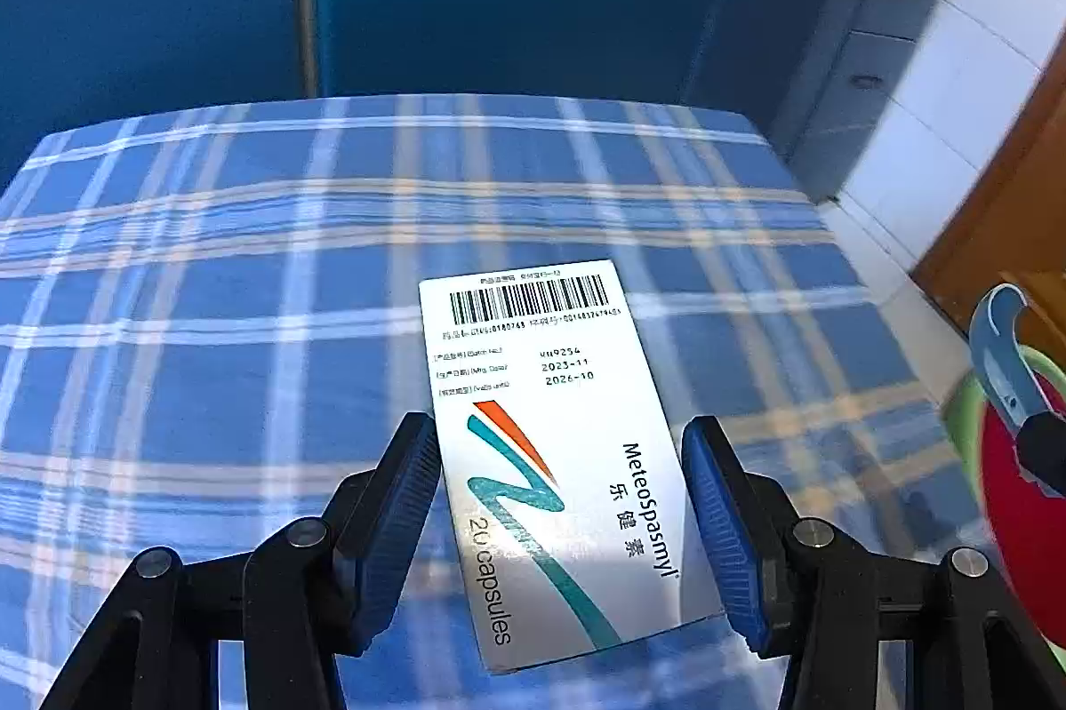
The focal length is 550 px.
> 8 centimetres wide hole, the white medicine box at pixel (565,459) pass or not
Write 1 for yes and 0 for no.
1
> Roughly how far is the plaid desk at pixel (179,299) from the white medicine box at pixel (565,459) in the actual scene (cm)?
Approximately 19.8 centimetres.
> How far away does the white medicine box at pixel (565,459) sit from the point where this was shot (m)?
Approximately 0.106 metres.
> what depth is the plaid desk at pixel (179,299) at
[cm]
Approximately 20.0 centimetres.
